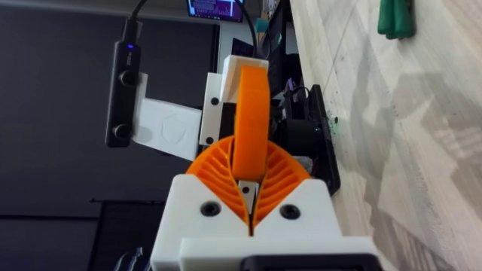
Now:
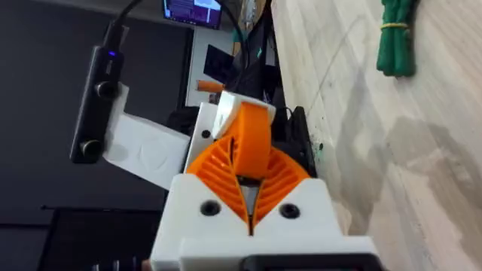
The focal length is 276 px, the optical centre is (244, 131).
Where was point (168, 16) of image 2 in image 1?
[193, 13]
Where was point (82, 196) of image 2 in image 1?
[125, 189]
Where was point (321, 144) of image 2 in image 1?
[336, 117]
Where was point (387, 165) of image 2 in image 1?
[393, 126]
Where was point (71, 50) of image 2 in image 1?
[108, 55]
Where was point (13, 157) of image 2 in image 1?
[65, 156]
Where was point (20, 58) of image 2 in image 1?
[65, 65]
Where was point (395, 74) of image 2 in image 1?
[397, 37]
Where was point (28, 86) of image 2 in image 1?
[73, 90]
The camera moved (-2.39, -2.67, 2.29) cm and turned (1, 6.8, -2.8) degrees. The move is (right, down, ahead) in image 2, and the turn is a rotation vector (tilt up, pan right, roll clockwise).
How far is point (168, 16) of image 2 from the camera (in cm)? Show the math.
Match in image 1: (193, 13)
Lens distortion: small
With the camera's turn undone = (193, 13) rotated by (-1, -6.8, 2.8) degrees = (165, 12)
Parallax in y = 12 - 16 = -4 px, too small to triangulate
Estimated depth ≈ 124.9 cm
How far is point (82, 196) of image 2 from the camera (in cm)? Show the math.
Match in image 1: (125, 189)
Lens distortion: small
With the camera's turn undone = (125, 189) rotated by (-1, -6.8, 2.8) degrees = (80, 191)
Parallax in y = 191 - 196 = -5 px, too small to triangulate
Estimated depth ≈ 178.0 cm
